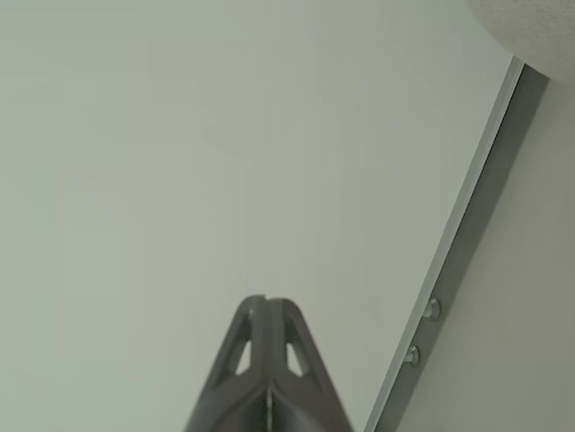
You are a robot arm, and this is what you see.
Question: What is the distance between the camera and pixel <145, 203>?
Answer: 64.2 centimetres

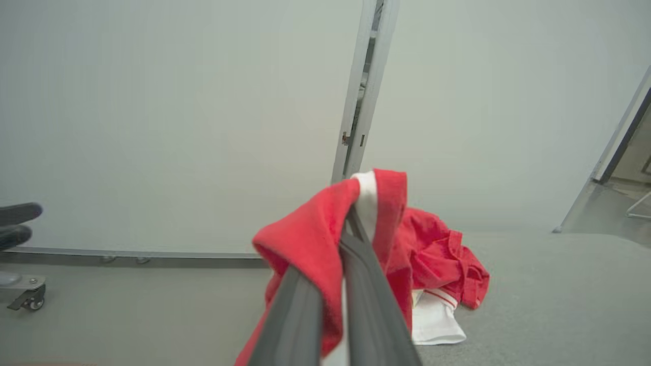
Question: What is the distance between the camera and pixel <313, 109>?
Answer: 65.6 centimetres

